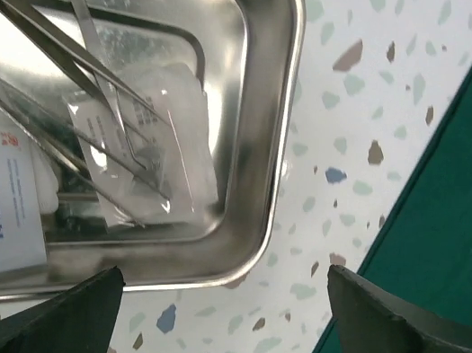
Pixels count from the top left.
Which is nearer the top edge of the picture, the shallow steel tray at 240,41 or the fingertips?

The shallow steel tray at 240,41

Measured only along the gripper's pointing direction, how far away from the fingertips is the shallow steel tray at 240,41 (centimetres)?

12.0

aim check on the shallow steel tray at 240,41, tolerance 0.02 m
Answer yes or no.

No

